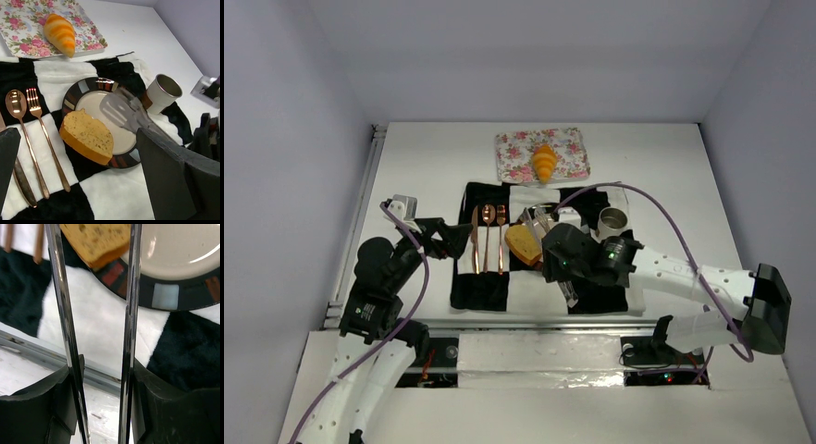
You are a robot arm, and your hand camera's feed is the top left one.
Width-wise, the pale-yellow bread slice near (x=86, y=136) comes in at 4.4 inches.
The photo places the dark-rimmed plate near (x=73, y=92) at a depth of 18.5 inches.
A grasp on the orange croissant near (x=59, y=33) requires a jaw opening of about 2.9 inches.
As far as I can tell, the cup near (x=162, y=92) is 19.8 inches from the camera.
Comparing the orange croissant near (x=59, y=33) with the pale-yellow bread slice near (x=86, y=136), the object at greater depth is the orange croissant.
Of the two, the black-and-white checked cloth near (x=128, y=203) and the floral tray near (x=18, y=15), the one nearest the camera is the black-and-white checked cloth.
